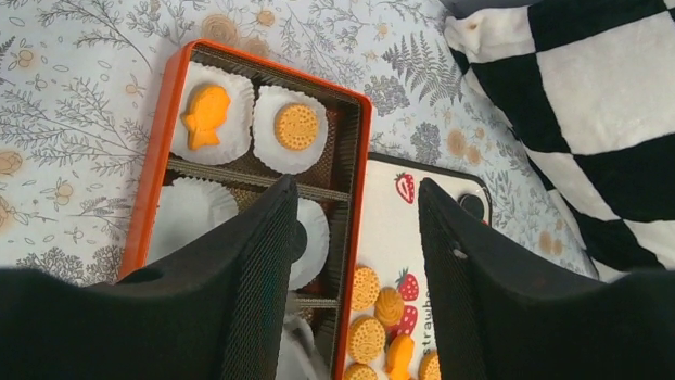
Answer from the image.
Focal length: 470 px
> Do the jaws appear to the left of the cookie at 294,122?
[A] No
[B] Yes
[A] No
> Judging by the picture, is the gripper right of the orange box at 330,181 or left of it?
[A] left
[B] right
[B] right
